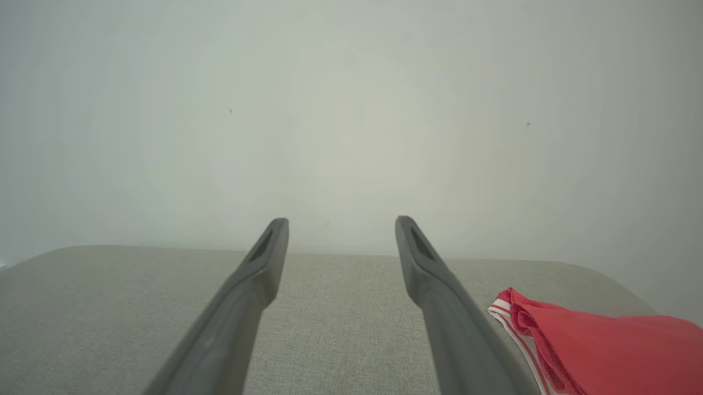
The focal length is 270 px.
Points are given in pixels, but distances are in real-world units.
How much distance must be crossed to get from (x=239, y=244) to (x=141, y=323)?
13.78 inches

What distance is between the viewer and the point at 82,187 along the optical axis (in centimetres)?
66.9

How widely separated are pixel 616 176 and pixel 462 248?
11.76 inches

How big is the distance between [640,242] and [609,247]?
0.187 feet

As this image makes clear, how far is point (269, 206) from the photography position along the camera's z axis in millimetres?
604

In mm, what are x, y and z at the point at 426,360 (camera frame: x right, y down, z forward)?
(70, 135, 254)

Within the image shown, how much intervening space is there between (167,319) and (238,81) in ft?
1.45

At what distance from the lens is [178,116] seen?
0.57m

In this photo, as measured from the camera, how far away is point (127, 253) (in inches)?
19.62

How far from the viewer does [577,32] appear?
412mm

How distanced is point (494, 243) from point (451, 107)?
284 mm

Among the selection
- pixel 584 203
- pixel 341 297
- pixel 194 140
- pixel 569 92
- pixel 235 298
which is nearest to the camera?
pixel 235 298

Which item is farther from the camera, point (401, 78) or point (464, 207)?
point (464, 207)

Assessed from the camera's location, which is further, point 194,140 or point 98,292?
point 194,140

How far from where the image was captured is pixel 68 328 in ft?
0.99

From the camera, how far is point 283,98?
521mm

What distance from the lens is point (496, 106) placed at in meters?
0.47

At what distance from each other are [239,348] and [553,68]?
0.59 metres

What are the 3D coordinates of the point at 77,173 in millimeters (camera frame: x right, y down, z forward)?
(-697, -112, 658)

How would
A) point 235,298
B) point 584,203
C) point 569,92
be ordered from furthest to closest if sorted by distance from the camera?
point 584,203 > point 569,92 > point 235,298

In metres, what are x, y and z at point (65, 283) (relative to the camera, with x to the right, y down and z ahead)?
(-0.443, 0.103, 0.396)

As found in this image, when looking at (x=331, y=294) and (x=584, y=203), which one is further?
(x=584, y=203)

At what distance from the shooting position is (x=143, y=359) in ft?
0.86
